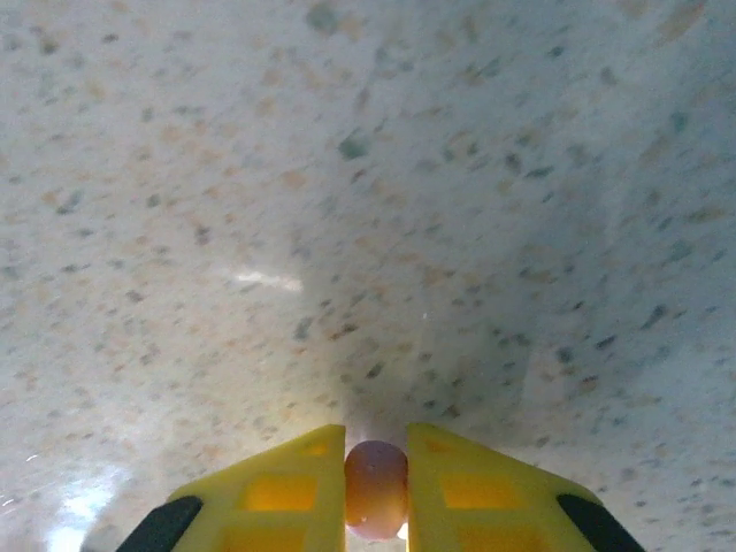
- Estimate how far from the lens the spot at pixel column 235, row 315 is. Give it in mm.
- Approximately 87 millimetres.
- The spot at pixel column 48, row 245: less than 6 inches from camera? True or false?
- True.
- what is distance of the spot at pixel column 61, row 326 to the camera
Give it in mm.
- Approximately 97 millimetres.
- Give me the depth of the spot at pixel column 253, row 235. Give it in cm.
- Approximately 7.7 centimetres.
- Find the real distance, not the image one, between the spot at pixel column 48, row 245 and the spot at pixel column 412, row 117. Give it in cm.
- Approximately 7.4 centimetres.
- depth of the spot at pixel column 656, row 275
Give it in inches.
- Approximately 2.7 inches.
